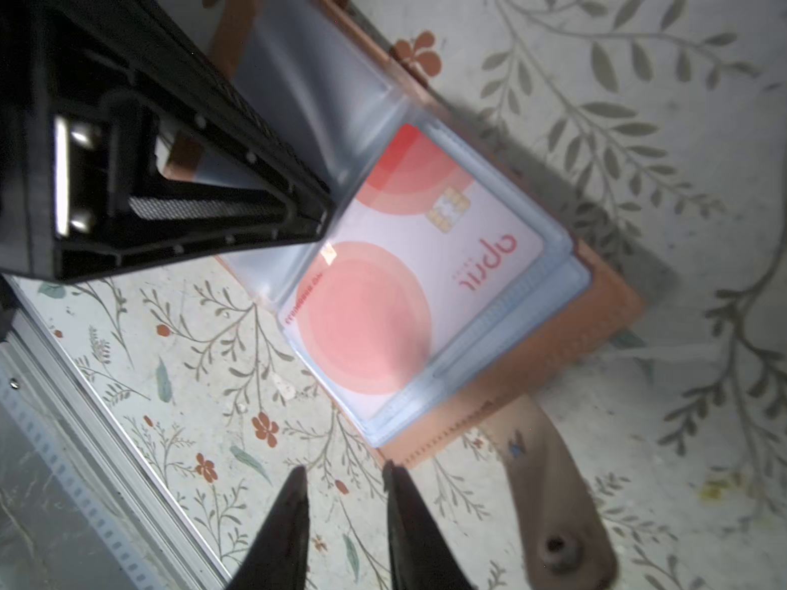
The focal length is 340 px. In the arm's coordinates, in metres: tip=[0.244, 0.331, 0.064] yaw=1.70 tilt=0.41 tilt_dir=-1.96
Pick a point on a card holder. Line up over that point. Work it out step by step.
Card holder: pixel (536, 365)
Spot straight below the gripper: (387, 416)
Gap right in the picture ~ 0.047 m
Gap up in the picture ~ 0.026 m
Picture right, in the arm's axes = (cos(yaw), sin(yaw)) = (cos(1.70), sin(1.70)) = (-0.129, 0.992)
Picture up, in the arm's axes = (-sin(yaw), cos(yaw)) = (-0.992, -0.129)
Move = gap right * picture right + gap up * picture up = 0.047 * (-0.129, 0.992) + 0.026 * (-0.992, -0.129) = (-0.032, 0.043) m
Target = tip + move = (0.244, 0.331) + (-0.032, 0.043) = (0.212, 0.374) m
Distance to move = sqrt((-0.032)**2 + 0.043**2) = 0.054 m
Already lined up (within 0.02 m)? 0.054 >= 0.02, so no
